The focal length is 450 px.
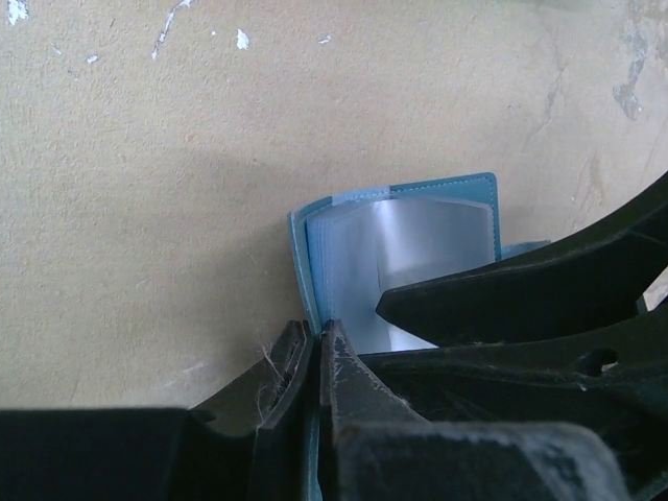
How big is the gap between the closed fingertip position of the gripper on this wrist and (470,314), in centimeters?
5.9

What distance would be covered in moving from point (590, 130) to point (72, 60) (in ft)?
0.941

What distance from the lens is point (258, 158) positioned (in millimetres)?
181

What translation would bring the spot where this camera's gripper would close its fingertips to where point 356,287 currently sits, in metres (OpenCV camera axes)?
(0.014, -0.012, 0.029)

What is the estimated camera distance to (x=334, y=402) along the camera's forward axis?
79mm

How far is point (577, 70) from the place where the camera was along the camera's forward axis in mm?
273

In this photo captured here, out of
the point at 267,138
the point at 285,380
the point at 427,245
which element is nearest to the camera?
the point at 285,380

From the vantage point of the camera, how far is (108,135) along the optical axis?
0.154 meters

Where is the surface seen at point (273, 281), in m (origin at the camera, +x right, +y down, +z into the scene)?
(-0.025, 0.013, 0.190)

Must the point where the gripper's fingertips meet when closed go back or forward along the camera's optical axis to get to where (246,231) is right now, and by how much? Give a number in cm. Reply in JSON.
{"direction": "forward", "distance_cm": 3.4}

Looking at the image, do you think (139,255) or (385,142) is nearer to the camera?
(139,255)

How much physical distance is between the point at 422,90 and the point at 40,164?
16.3 cm

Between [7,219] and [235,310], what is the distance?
0.271 feet

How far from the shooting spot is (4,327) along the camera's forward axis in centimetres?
14.5

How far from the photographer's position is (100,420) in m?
0.033

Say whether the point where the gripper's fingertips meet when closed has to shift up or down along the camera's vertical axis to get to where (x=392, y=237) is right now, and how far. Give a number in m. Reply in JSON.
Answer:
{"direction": "up", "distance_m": 0.032}

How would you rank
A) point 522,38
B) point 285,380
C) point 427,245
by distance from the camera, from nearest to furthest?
1. point 285,380
2. point 427,245
3. point 522,38

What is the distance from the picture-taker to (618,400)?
10.1cm

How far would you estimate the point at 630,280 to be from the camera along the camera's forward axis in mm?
142

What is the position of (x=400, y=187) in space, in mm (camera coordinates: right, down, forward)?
(31, -30, 211)

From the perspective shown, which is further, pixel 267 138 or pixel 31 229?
pixel 267 138

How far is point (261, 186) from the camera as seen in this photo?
7.19 inches

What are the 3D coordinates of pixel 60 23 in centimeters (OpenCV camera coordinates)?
(-8.8, -7.3, 14.4)

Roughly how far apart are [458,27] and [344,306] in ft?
0.512

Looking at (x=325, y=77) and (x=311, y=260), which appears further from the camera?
(x=325, y=77)

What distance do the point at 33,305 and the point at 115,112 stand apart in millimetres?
70

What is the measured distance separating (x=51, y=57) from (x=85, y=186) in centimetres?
4.1
